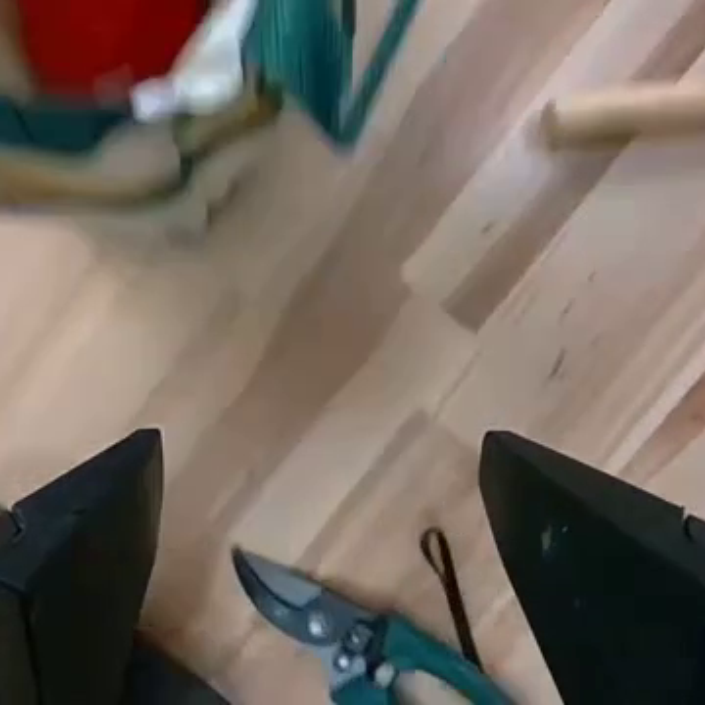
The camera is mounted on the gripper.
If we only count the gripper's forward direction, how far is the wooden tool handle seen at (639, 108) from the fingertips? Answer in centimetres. The wooden tool handle seen at (639, 108) is 17.3 centimetres ahead.
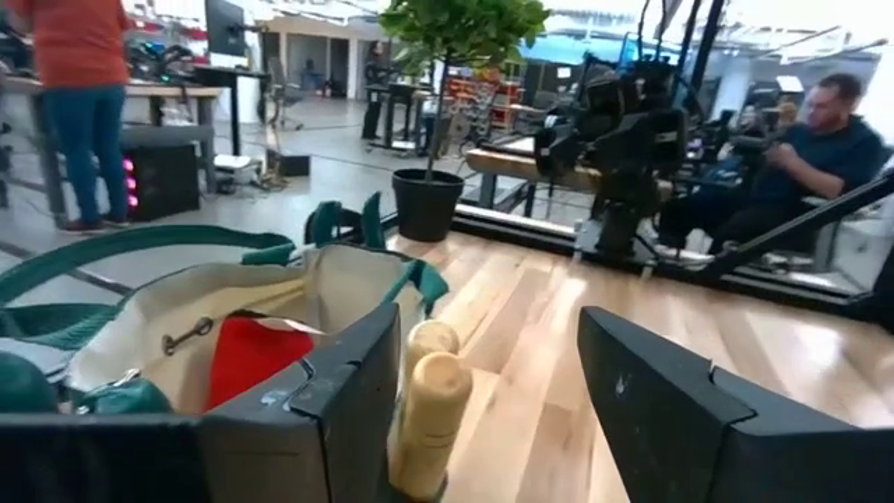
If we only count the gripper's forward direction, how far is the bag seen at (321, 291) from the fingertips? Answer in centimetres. The bag seen at (321, 291) is 16.3 centimetres ahead.
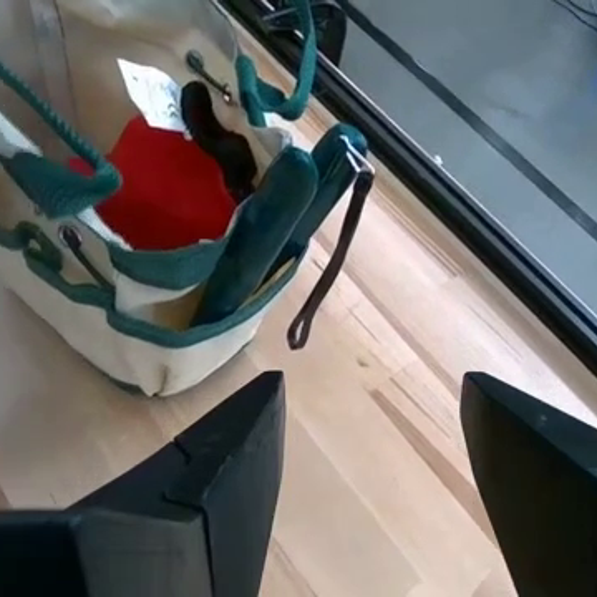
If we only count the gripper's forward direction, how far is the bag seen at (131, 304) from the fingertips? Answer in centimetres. The bag seen at (131, 304) is 8.5 centimetres ahead.
